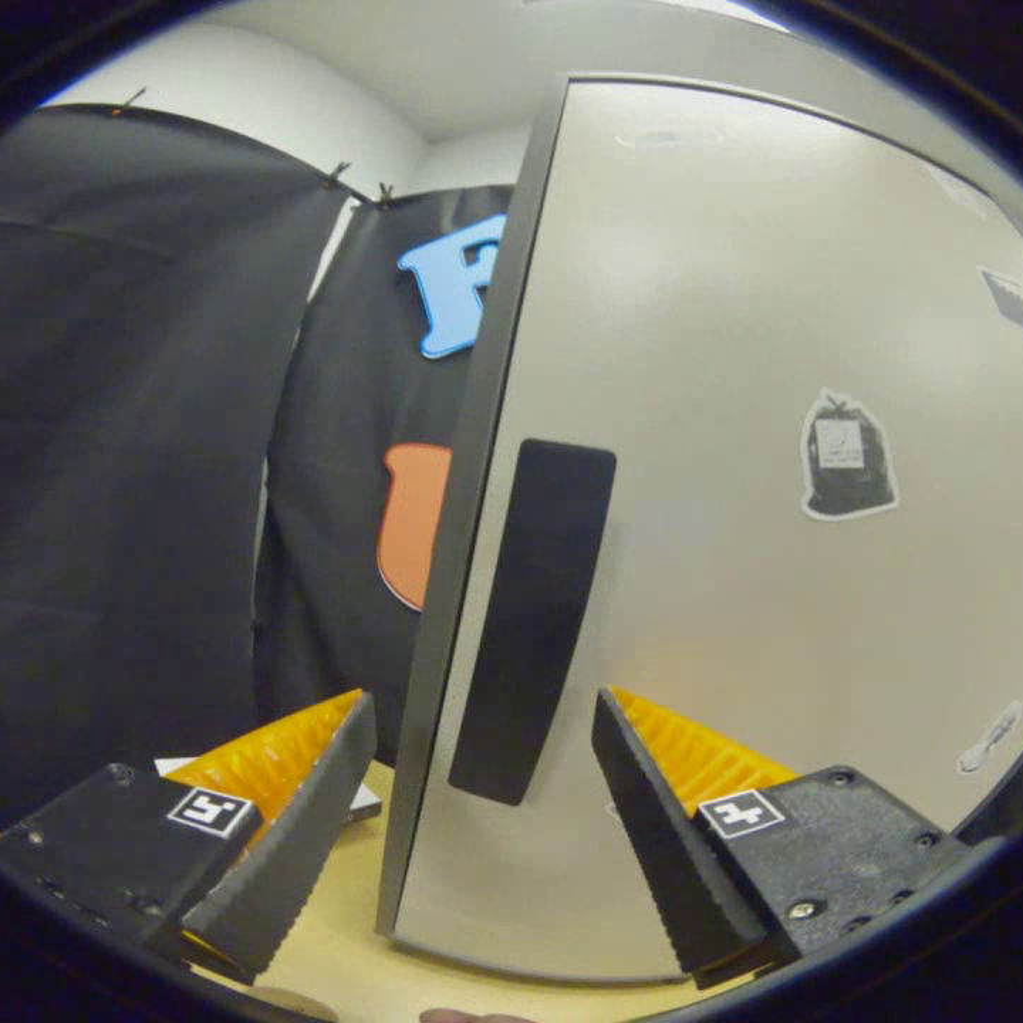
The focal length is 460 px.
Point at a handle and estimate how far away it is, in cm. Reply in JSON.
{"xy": [533, 618], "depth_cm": 12.8}
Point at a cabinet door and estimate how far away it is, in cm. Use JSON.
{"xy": [775, 569], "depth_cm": 12.8}
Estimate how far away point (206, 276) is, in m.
0.583
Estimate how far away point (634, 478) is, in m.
0.150
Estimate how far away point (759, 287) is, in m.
0.128
